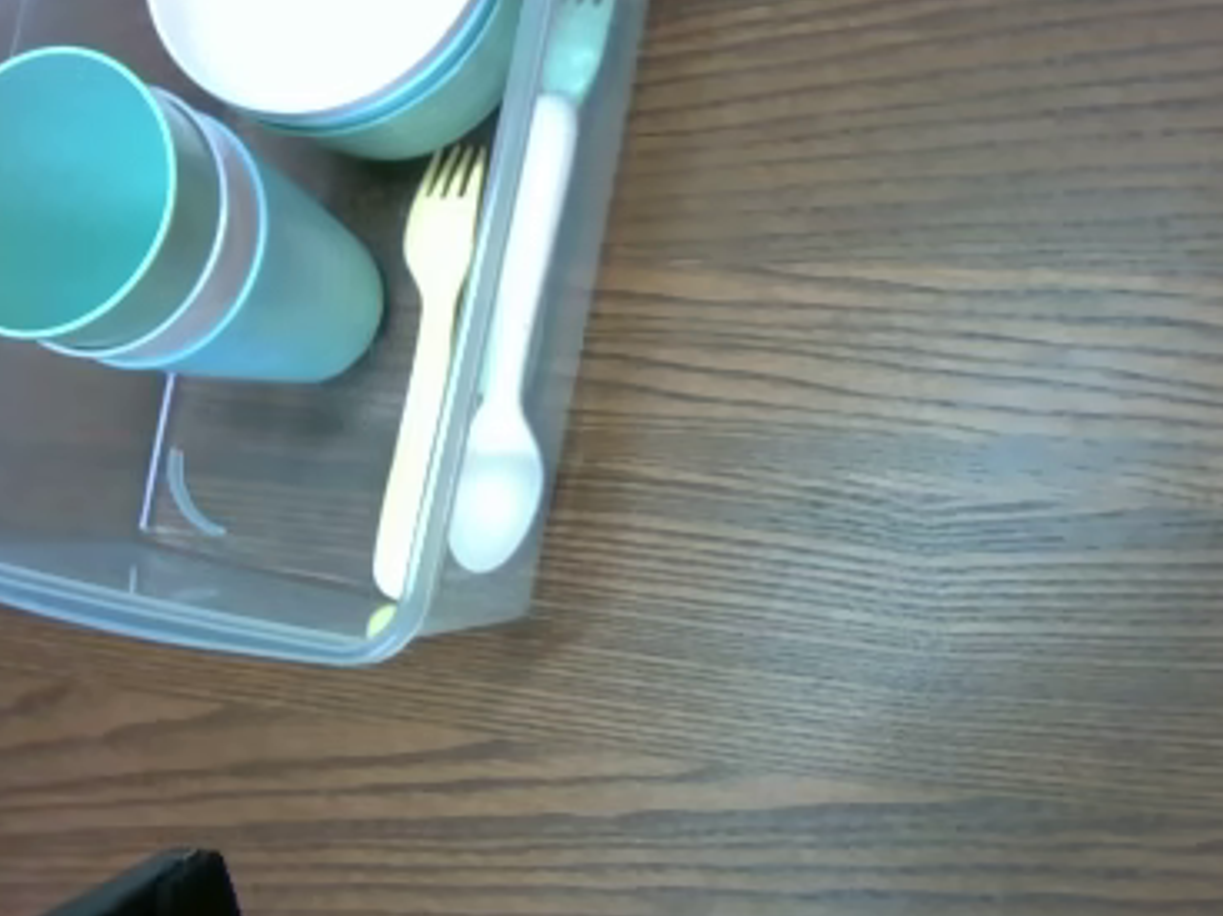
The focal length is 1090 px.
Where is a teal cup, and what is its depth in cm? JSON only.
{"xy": [64, 194], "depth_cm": 30.6}
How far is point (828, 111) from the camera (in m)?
0.36
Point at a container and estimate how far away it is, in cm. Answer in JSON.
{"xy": [148, 504], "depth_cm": 39.7}
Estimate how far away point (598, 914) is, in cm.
34.9
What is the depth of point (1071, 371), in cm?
33.2
